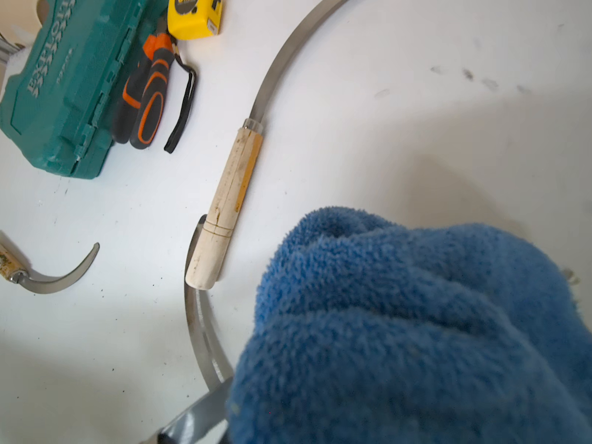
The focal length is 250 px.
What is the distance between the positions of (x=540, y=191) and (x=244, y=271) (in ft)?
0.647

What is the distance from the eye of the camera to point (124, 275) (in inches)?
10.34

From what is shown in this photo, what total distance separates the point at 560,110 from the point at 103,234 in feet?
1.339

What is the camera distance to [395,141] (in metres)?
0.173

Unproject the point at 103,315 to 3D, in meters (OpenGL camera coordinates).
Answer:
(-0.212, -0.095, -0.267)

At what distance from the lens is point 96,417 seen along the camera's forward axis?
0.251m

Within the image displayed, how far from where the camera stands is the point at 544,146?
0.467 ft

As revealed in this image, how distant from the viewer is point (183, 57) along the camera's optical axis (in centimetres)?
27.2

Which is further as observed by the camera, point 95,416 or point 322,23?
point 95,416

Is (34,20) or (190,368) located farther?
(34,20)

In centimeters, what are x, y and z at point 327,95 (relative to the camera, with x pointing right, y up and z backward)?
(2.5, 9.4, -19.8)

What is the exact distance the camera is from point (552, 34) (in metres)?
0.147

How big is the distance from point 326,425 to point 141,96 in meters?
0.346

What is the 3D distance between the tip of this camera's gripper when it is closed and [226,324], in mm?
127

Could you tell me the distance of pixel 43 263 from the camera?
1.081 ft

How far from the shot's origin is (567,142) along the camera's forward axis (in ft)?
0.456

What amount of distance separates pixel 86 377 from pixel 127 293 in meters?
0.099

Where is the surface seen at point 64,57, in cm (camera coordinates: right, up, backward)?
(-26.0, 17.2, -26.7)

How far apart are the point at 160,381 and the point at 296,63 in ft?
0.957

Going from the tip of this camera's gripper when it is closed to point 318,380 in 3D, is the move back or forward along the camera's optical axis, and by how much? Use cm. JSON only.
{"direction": "back", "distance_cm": 4.1}

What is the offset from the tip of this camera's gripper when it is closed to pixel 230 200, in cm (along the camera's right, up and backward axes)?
(-5.0, 6.5, -10.3)

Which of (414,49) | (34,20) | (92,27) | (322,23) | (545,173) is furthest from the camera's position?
(34,20)

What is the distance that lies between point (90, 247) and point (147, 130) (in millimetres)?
154

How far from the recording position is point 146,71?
0.914ft

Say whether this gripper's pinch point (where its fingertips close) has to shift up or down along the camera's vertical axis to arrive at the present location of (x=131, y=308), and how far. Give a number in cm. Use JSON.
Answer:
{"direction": "down", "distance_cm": 3.4}

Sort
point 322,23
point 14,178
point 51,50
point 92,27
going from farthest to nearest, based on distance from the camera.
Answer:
point 14,178
point 51,50
point 92,27
point 322,23

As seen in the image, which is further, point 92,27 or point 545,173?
point 92,27
